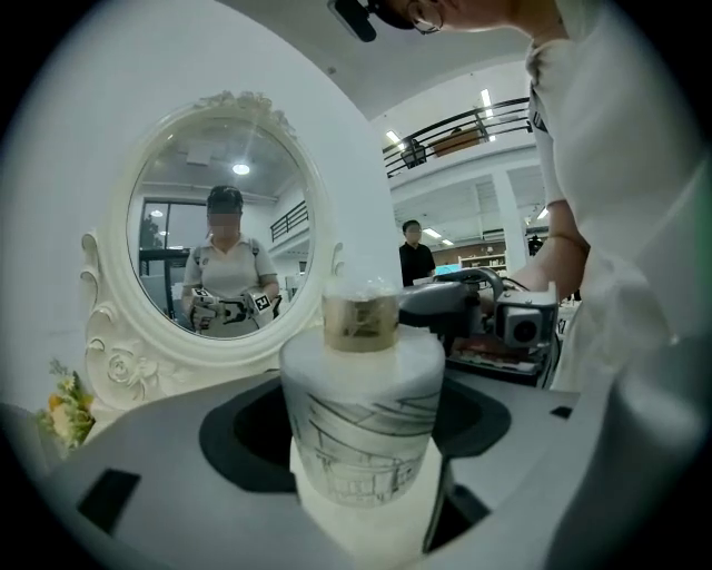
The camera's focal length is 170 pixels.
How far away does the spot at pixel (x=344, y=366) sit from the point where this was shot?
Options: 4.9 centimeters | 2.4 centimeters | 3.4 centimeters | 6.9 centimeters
6.9 centimeters
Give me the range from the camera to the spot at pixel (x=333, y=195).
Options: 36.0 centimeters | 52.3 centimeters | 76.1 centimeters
52.3 centimeters
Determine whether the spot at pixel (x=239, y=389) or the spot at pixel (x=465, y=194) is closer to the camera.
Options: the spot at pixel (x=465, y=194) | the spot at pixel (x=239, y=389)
the spot at pixel (x=239, y=389)
